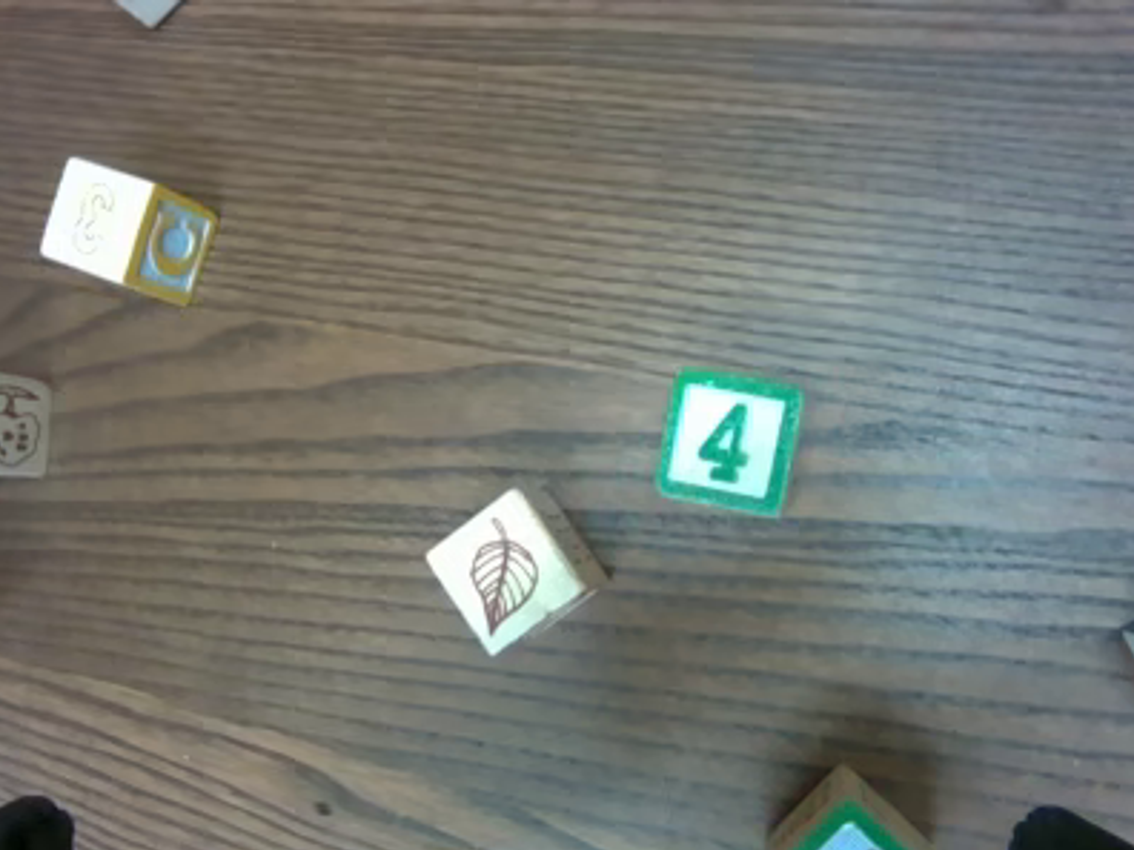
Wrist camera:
Input: In this photo, which way must the green-edged wooden cube seen at (x=731, y=413) travel vertically to reach the brown leaf drawing: up or down?
Output: Down
Input: quick one: does the green-edged wooden cube seen at (x=731, y=413) move right or left to get to the brown leaf drawing?
Output: Left
Input: Is the green-edged wooden cube seen at (x=731, y=413) narrow enough for a parallel gripper with a 1 centimetre stroke? Answer yes or no.
Output: No
Input: Moving the web cube seen at (x=127, y=233) toward the green-edged wooden cube seen at (x=731, y=413): up or down, as seen in the picture?
Output: Down
Input: in the image, relative to the brown leaf drawing, is the web cube seen at (x=127, y=233) left or right?
Output: Left
